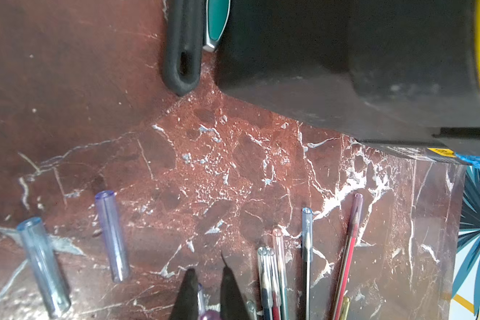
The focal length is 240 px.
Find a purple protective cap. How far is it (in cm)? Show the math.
Location: (106, 206)
Edge pixels: (103, 191), (121, 281)
Size in pixels = sqrt((121 - 103)^2 + (281 - 191)^2) = 92 px
Real size: about 5.0 cm
Distance from the camera = focal length * real size / size in pixels = 240 * 5.0 / 92 = 13.0 cm
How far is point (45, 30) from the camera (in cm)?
12.0
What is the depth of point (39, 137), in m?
0.120
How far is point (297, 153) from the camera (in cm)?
23.0
